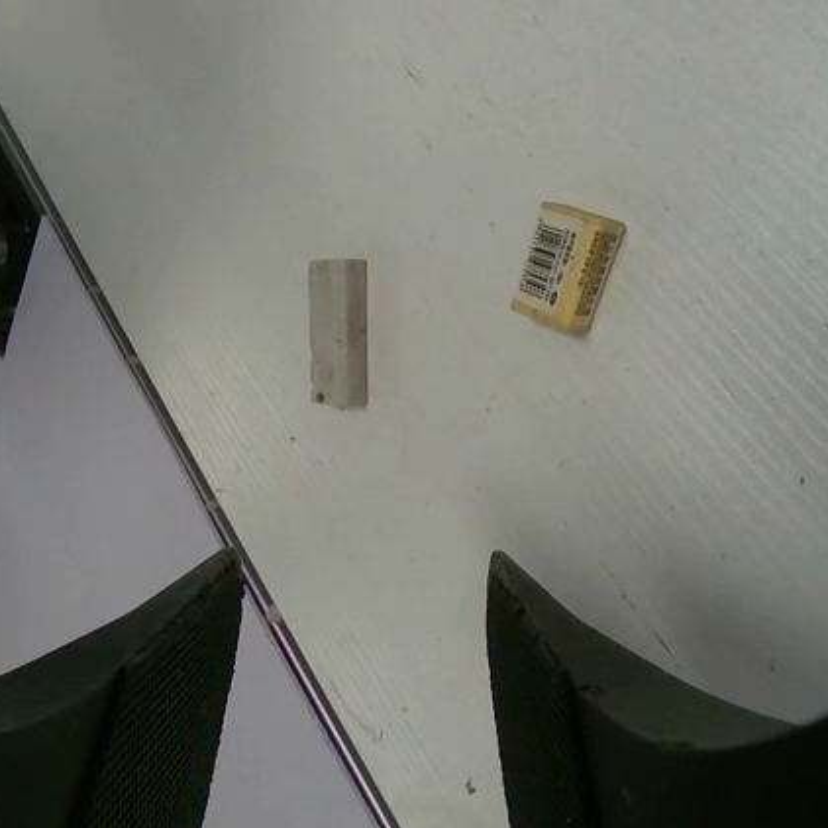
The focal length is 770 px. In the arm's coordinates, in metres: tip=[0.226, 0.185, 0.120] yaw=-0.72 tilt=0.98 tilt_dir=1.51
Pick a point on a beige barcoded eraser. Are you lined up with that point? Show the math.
Beige barcoded eraser: at (575, 244)
Where the gripper would land if lowered straight down: (622, 492)
Error right in the image ≈ -0.011 m
Error up in the image ≈ 0.070 m
Image right, in the arm's axes = (cos(yaw), sin(yaw)) = (cos(-0.72), sin(-0.72)) = (0.752, -0.659)
Image up, in the arm's axes = (-sin(yaw), cos(yaw)) = (0.659, 0.752)
Move = error right × image right + error up × image up = -0.011 × (0.752, -0.659) + 0.070 × (0.659, 0.752) = (0.038, 0.060) m
New position = tip + move = (0.226, 0.185) + (0.038, 0.060) = (0.264, 0.245) m
Distance to move = √(0.038² + 0.060²) = 0.071 m
Lined up (within 0.02 m)? 0.071 ≥ 0.02, so no
